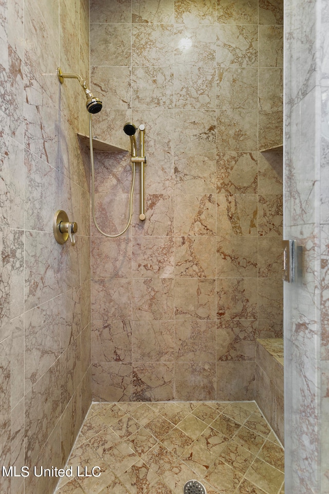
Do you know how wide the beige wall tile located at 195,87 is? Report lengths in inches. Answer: 11.8 in
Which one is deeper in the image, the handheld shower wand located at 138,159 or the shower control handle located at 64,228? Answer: The handheld shower wand, by depth.
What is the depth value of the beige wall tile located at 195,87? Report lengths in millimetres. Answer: About 1936 mm from the camera.
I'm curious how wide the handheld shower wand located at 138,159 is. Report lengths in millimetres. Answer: Close to 91 mm.
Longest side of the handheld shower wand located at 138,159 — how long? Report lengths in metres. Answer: It comes to about 0.656 m.
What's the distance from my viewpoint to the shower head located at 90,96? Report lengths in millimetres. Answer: Around 1459 mm.
